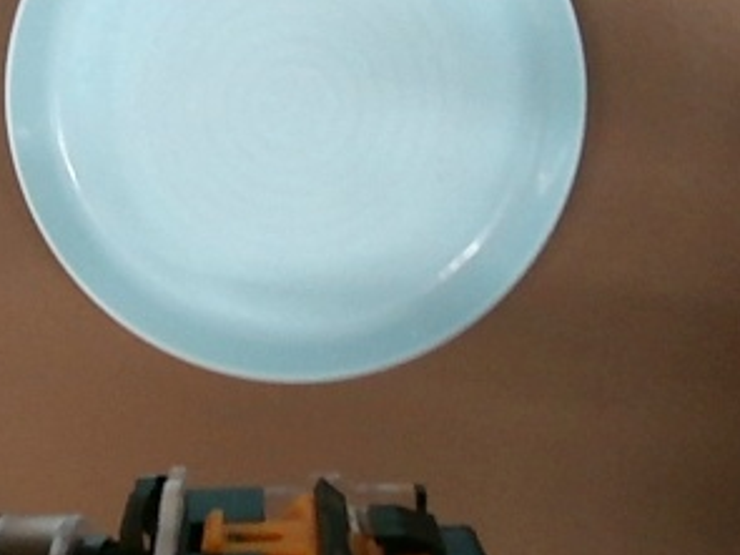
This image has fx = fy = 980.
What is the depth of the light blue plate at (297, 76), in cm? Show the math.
Real size ≈ 18.7 cm
Opposite edges: (8, 94), (583, 94)
Size in the image = 583 − 8 = 575 px
Distance = focal length × real size ÷ size in the image = 980 × 18.7 ÷ 575 = 31.9 cm
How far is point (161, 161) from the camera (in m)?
0.33
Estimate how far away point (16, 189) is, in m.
0.34
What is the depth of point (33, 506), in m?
0.38
